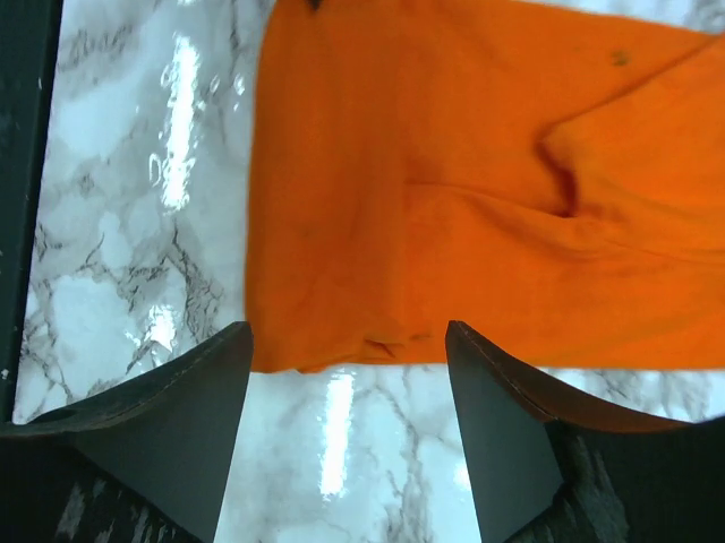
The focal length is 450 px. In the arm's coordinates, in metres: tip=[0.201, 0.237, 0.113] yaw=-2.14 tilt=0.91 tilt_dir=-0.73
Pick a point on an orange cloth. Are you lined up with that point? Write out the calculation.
Orange cloth: at (502, 166)
Where the gripper would land if lowered vertically: (326, 317)
Offset right in the image ≈ 0.097 m
Offset up in the image ≈ 0.078 m
Image right, in the arm's axes = (cos(yaw), sin(yaw)) = (cos(-2.14), sin(-2.14)) = (-0.539, -0.842)
Image up, in the arm's axes = (-sin(yaw), cos(yaw)) = (0.842, -0.539)
Move = offset right × image right + offset up × image up = 0.097 × (-0.539, -0.842) + 0.078 × (0.842, -0.539) = (0.013, -0.124) m
Goal = tip + move = (0.201, 0.237) + (0.013, -0.124) = (0.214, 0.113) m
Length of the move = √(0.013² + (-0.124)²) = 0.125 m
Lined up (within 0.02 m)? 0.125 ≥ 0.02, so no
